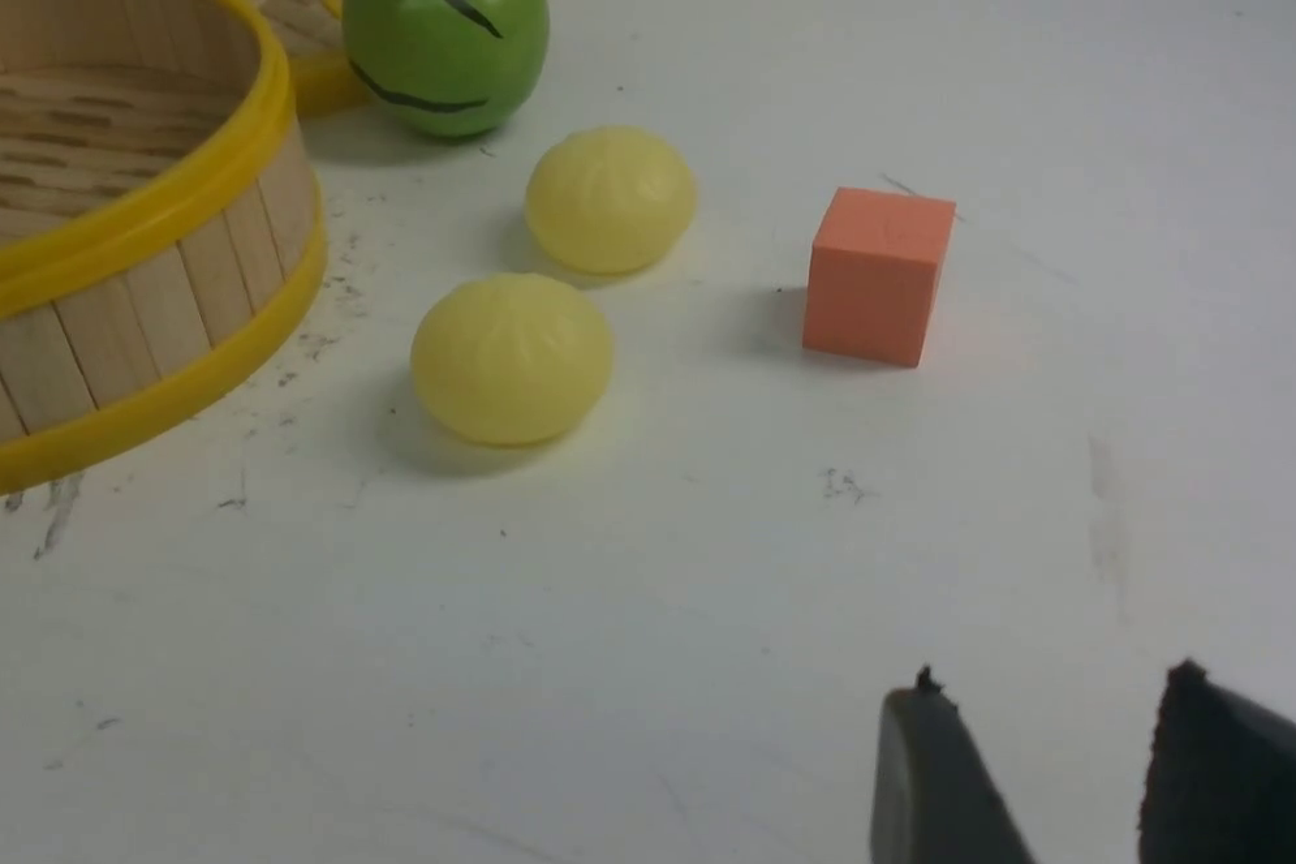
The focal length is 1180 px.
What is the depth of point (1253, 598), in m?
0.27
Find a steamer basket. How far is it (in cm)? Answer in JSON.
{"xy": [55, 340], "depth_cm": 30.0}
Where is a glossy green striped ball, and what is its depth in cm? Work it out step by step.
Location: (446, 57)
Edge pixels: (353, 70), (541, 70)
Span in pixels = 541 − 353 = 188 px
True span ≈ 6.7 cm
Depth = focal length × true span / span in pixels = 1180 × 6.7 / 188 = 42.1 cm
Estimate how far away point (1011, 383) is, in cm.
33.4
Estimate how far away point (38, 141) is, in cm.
40.8
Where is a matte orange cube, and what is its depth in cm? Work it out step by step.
Location: (879, 276)
Edge pixels: (858, 358), (891, 193)
Span in pixels = √((891 − 858)² + (358 − 193)²) = 168 px
True span ≈ 4.8 cm
Depth = focal length × true span / span in pixels = 1180 × 4.8 / 168 = 33.7 cm
